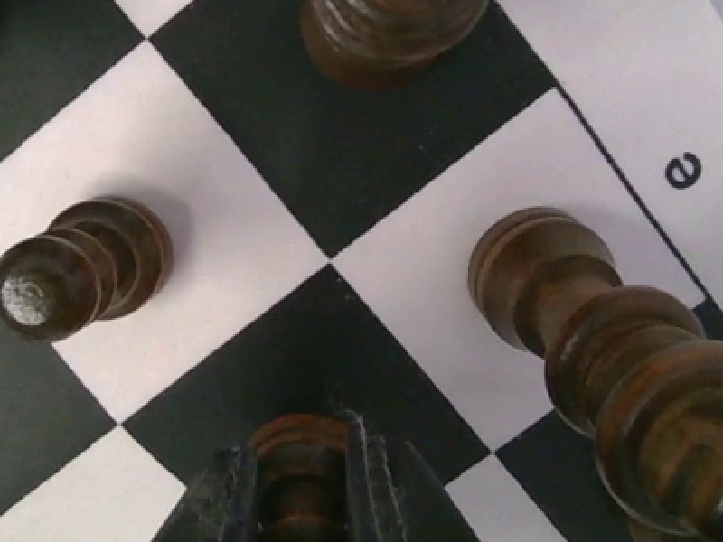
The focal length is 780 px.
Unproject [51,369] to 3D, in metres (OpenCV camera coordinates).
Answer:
(-0.043, 0.014, 0.105)

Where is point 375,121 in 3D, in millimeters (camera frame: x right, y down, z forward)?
(2, -19, 100)

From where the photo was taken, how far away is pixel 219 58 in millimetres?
96

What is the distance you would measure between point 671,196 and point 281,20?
56mm

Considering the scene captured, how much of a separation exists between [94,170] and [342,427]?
0.046 meters

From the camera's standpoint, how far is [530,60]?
0.099 metres

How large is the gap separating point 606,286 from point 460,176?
0.97 inches

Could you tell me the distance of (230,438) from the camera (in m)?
0.110

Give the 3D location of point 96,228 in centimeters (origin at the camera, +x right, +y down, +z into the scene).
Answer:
(-3.2, -0.5, 9.0)

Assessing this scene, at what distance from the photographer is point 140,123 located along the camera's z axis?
0.320 feet

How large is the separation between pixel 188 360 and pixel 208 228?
0.019 metres

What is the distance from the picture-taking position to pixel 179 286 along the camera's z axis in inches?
4.07

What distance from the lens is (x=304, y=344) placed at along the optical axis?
0.351ft

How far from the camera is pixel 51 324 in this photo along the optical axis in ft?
0.255

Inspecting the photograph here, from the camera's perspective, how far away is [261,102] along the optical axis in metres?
0.098

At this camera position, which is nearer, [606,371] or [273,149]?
[606,371]

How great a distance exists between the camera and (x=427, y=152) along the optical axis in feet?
0.332

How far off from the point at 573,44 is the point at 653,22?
0.034 feet

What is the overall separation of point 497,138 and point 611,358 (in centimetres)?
3.9

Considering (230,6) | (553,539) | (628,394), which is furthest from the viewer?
(553,539)

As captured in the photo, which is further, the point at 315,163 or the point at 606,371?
the point at 315,163

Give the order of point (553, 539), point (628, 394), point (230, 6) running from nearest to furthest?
point (628, 394) < point (230, 6) < point (553, 539)

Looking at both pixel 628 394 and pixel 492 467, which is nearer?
pixel 628 394
